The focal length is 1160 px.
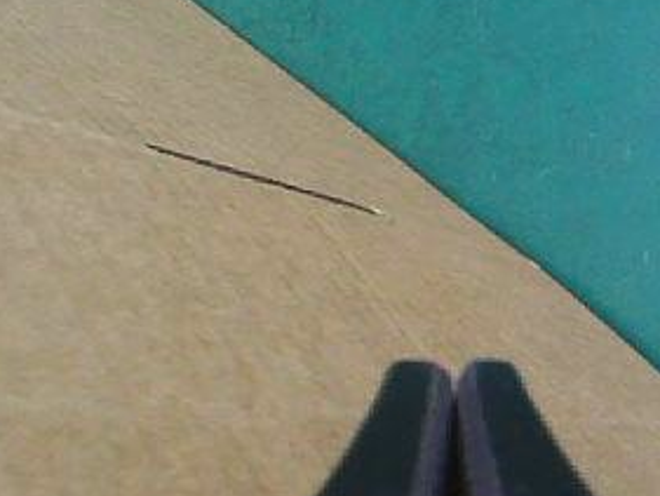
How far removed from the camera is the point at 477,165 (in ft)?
0.992

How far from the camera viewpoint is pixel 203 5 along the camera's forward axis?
15.02 inches

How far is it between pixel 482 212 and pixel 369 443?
0.669 ft

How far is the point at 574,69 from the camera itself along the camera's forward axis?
0.937 feet

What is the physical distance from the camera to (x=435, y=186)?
1.020 feet

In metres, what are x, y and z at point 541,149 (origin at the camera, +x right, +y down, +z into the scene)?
(0.053, -0.025, 0.290)

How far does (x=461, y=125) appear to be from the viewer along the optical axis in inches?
12.09

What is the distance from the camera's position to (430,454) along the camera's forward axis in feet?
0.325

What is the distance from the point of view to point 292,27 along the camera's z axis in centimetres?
35.4

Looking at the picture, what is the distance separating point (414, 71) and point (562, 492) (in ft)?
0.779

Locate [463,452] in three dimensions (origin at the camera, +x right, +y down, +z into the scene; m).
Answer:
(0.011, 0.017, 0.100)

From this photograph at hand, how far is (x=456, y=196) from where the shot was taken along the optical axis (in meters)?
0.306

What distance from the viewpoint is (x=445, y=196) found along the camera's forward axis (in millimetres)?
308

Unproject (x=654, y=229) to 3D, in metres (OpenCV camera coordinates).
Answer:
(0.076, -0.004, 0.267)
